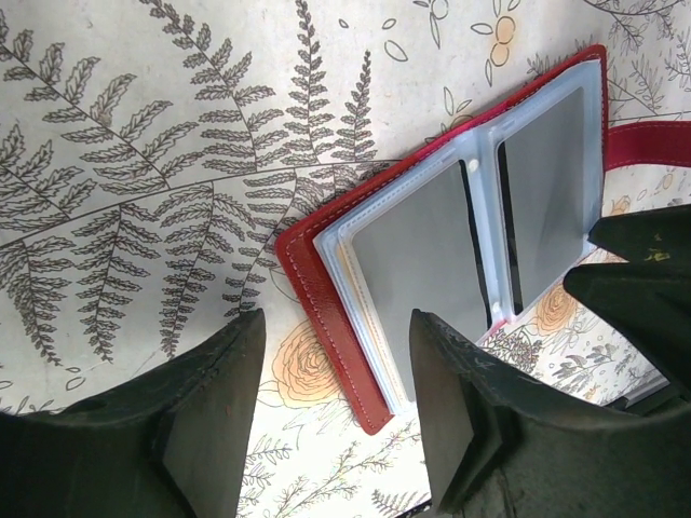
Which is the more faraway one, pixel (281, 35) or pixel (517, 360)?
Answer:
pixel (517, 360)
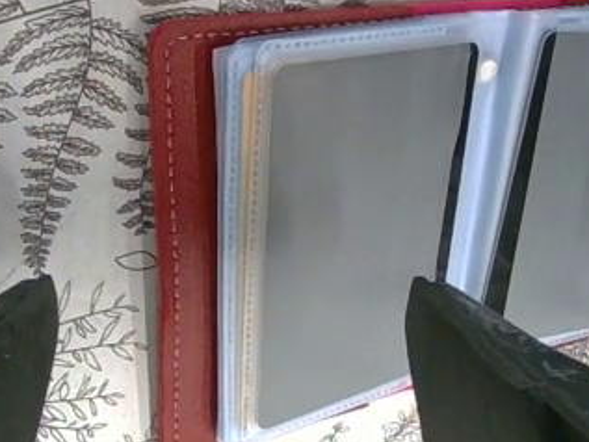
Which is the more faraway one, pixel (435, 376) or pixel (287, 372)?
Answer:
pixel (287, 372)
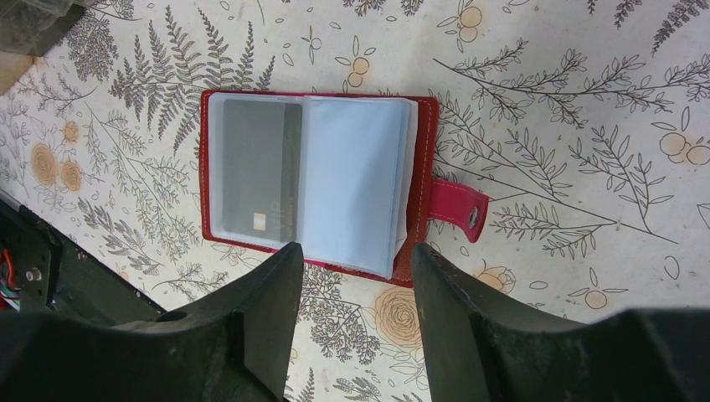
Which is the more faraway one, pixel (597, 223) or pixel (85, 170)?
Answer:
pixel (85, 170)
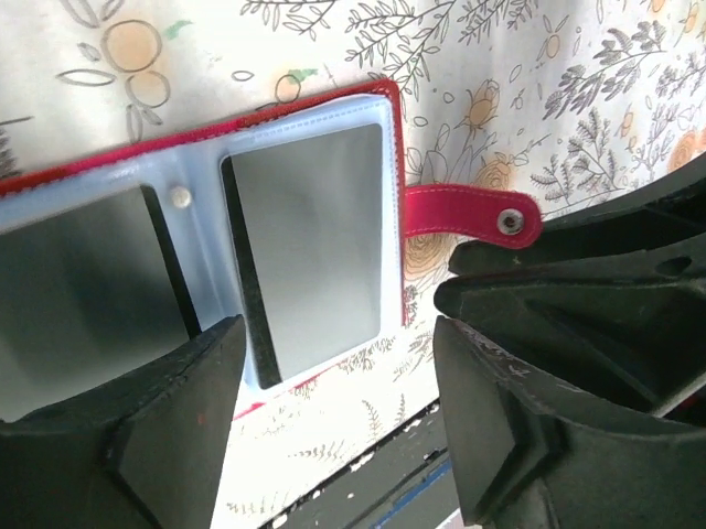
Which is the more faraway one, pixel (274, 322) or pixel (111, 417)?
Answer:
pixel (274, 322)
